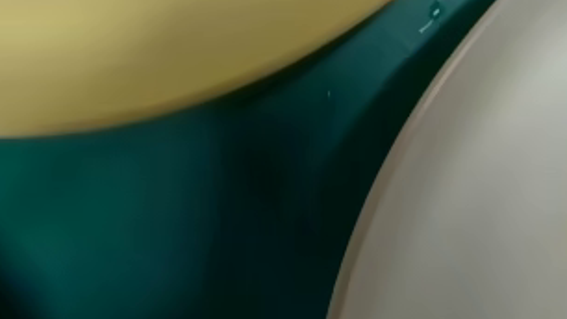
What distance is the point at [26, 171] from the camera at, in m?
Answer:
Approximately 0.111 m.
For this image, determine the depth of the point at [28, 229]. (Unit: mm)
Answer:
Approximately 111 mm.
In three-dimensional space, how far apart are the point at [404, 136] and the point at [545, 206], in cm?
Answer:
Approximately 2.8 cm.
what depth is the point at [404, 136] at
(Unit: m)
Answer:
Approximately 0.102 m.
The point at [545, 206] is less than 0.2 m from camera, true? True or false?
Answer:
True.
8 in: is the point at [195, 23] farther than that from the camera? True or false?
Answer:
False.
